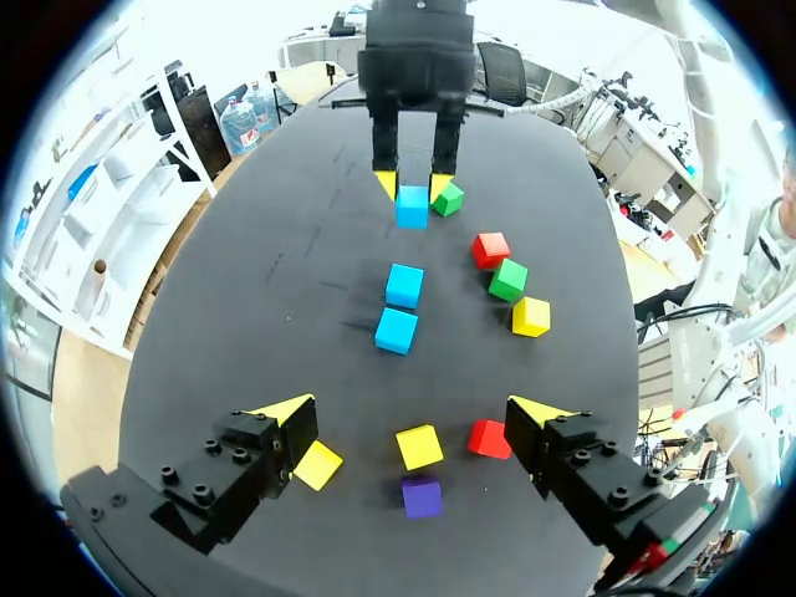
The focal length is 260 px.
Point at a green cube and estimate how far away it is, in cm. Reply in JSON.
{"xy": [506, 286], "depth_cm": 25.5}
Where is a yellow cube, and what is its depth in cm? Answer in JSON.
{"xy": [418, 442], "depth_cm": 18.7}
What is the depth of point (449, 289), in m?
0.277
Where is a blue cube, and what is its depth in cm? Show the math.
Location: (396, 323)
Edges: (390, 349), (401, 311)
Size in the image = √((401 - 390)² + (349 - 311)²) = 40 px
Actual size ≈ 3.5 cm
Depth = focal length · actual size / size in the image = 260 · 3.5 / 40 = 22.8 cm
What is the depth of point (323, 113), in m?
0.424
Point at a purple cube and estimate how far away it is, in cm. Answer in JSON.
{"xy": [421, 490], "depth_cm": 16.9}
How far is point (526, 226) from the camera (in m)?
0.328
